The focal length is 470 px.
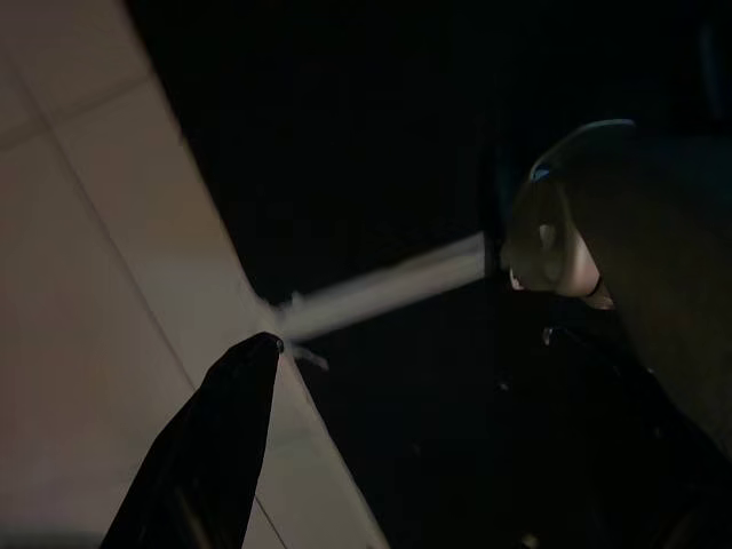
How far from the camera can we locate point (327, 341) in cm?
65.0

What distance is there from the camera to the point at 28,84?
0.61m

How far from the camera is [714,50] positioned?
0.48m

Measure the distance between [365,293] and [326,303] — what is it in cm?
5.6

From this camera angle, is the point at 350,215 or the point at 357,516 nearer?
the point at 350,215

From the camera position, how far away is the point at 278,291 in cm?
62.9

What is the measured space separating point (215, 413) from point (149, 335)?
0.75 metres

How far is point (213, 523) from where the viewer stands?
71 millimetres

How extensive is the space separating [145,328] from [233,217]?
283mm

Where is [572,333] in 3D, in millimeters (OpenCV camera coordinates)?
(41, 12, 95)

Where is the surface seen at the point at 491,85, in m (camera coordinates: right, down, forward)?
(0.128, -0.202, 0.499)

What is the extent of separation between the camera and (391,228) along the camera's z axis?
572mm

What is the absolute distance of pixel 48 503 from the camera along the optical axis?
86.9 centimetres

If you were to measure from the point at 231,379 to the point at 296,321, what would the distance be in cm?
56.7

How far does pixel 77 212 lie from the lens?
0.68m

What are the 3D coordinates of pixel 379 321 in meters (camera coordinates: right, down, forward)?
(0.010, 0.065, 0.626)

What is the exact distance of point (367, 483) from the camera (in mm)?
775

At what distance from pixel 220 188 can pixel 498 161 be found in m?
0.34

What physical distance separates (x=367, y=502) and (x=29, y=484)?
62.4cm

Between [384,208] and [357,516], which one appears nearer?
[384,208]
